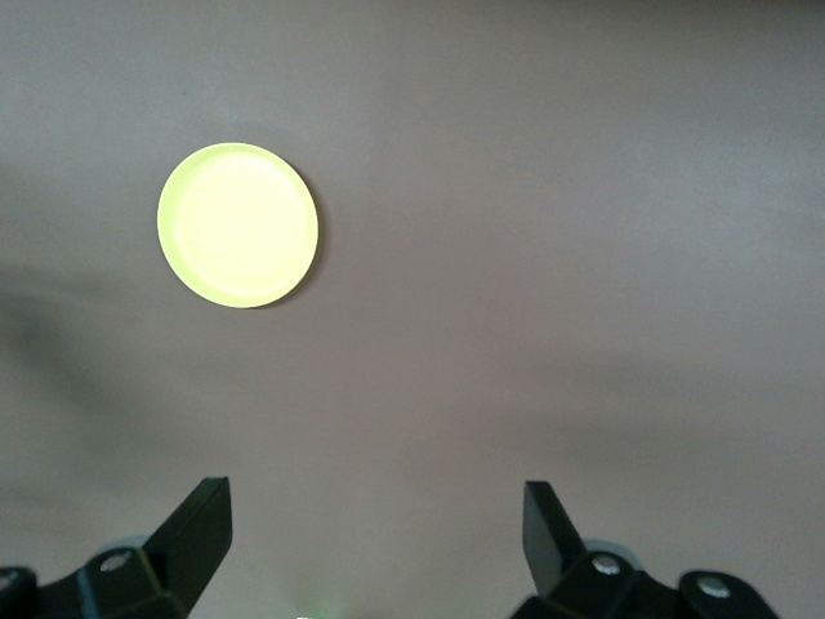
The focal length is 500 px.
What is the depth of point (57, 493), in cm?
65.3
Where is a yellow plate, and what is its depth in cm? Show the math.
Pixel: (236, 209)
Edges: (237, 143), (237, 307)
Apparent size = 307 - 143 = 164 px
Real size ≈ 18.6 cm
Distance = focal length * real size / apparent size = 500 * 18.6 / 164 = 56.7 cm
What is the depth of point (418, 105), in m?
0.552
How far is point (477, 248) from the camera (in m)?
0.577
